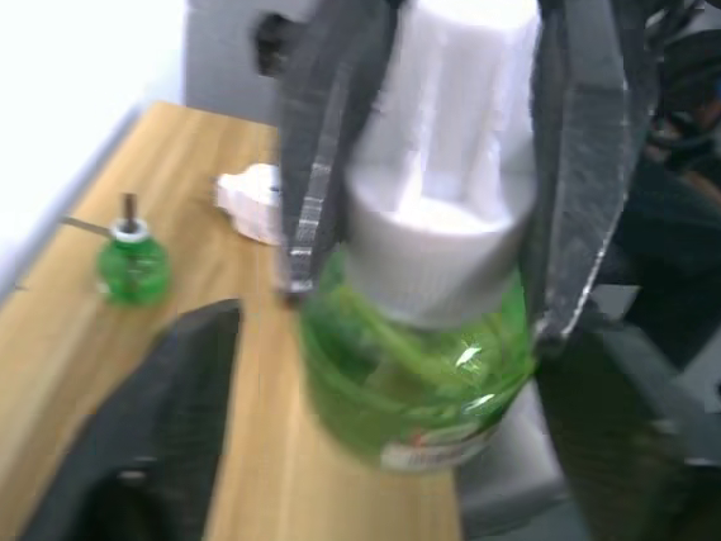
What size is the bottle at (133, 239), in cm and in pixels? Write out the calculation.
True size: about 7.1 cm
Endpoints: (133, 197), (133, 304)
Apparent size = 304 - 197 = 107 px
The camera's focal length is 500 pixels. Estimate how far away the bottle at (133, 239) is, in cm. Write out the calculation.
Distance = focal length * true size / apparent size = 500 * 7.1 / 107 = 33.2 cm
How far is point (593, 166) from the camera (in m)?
0.063
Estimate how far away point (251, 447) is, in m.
0.284
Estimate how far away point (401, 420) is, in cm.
8.1
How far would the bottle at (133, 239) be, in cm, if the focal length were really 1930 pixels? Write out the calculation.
Distance = focal length * true size / apparent size = 1930 * 7.1 / 107 = 128.1 cm
